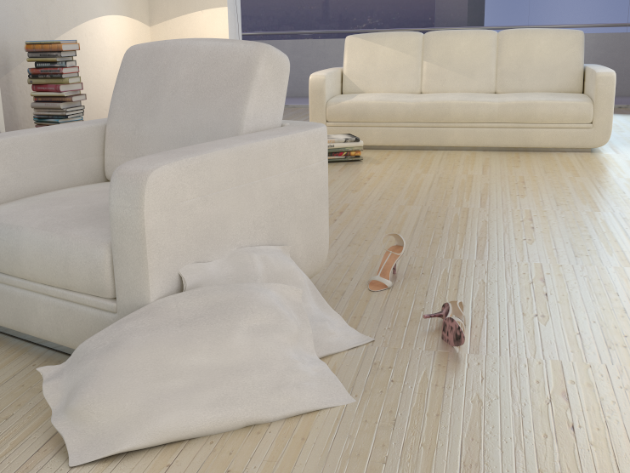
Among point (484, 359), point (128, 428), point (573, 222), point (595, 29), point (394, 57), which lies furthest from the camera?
point (595, 29)

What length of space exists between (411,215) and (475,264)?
2.68 ft

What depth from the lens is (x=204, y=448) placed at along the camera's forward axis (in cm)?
164

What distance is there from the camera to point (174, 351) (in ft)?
5.65

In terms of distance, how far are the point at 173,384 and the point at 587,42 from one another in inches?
297

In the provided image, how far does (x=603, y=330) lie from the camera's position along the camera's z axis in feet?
7.38

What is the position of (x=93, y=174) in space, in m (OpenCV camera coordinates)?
(-0.78, -0.22, 2.63)

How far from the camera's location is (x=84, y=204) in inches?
86.9

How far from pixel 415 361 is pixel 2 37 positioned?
3.58m

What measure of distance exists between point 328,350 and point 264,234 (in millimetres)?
387

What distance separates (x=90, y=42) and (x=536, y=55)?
3.37m

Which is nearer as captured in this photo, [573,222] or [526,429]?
[526,429]

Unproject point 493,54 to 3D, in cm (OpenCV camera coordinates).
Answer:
(139, -143, 591)

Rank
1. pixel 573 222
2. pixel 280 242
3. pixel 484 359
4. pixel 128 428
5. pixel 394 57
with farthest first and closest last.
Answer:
pixel 394 57
pixel 573 222
pixel 280 242
pixel 484 359
pixel 128 428

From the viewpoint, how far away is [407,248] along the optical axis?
311cm

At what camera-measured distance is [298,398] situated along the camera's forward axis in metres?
1.79

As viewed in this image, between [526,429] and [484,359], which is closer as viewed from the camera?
[526,429]

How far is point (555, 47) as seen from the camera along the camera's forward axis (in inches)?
228

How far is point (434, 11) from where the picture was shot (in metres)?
14.6

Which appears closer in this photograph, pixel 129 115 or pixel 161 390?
pixel 161 390

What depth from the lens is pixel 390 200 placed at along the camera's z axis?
13.1 feet

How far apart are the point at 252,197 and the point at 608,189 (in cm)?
271

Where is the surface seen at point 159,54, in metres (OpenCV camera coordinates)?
(-0.53, -0.62, 2.53)
